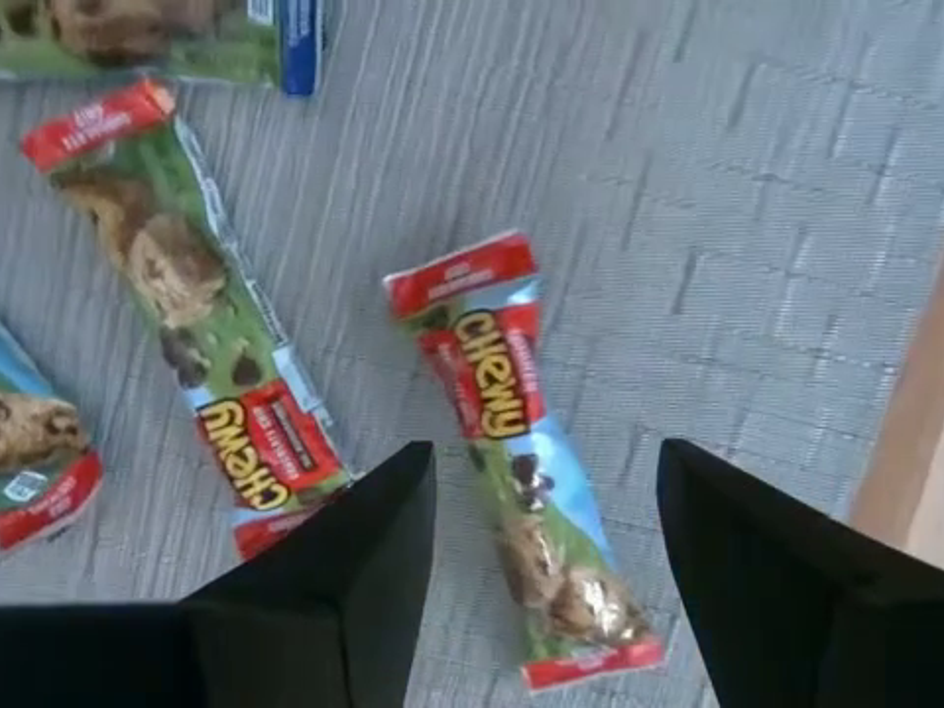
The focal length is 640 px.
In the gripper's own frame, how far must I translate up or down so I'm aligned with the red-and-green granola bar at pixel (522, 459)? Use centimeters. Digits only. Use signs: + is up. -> -2.7
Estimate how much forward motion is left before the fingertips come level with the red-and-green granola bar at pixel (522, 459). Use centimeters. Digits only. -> 5.0
